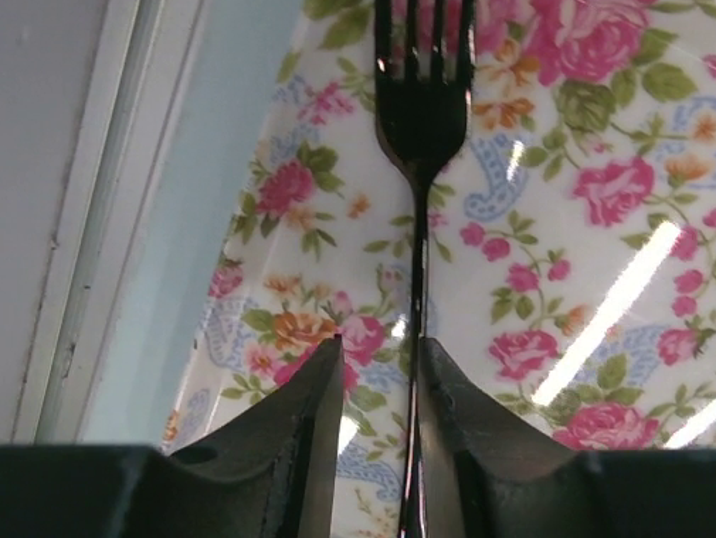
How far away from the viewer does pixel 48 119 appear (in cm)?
17.4

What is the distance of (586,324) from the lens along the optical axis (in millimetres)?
155

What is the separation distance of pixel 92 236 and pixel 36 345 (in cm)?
6.8

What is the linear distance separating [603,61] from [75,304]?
0.702ft

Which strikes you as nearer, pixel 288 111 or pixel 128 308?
pixel 288 111

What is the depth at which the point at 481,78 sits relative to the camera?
13.2 cm

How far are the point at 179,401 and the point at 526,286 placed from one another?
11.5cm

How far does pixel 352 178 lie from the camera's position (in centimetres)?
14.7

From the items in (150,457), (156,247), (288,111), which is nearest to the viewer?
(150,457)

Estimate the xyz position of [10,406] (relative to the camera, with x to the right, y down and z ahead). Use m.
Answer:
(-0.159, 0.063, 0.258)

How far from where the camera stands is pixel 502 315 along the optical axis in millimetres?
158

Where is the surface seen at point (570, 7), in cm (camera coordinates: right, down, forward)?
(4.8, -5.9, 12.3)

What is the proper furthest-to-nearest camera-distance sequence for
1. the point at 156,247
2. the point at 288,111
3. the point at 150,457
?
1. the point at 156,247
2. the point at 288,111
3. the point at 150,457

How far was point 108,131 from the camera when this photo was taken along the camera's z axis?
187mm

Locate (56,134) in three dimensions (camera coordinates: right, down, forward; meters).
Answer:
(-0.096, -0.043, 0.181)

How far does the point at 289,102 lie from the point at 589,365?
11.2 cm

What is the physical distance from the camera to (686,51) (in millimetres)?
123

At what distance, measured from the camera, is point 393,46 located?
0.431 ft

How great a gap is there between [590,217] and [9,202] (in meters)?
0.176

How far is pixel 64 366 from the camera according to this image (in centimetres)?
25.2

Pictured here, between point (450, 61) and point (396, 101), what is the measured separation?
0.61 inches

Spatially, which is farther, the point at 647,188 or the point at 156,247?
the point at 156,247

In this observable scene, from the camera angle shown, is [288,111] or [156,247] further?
[156,247]
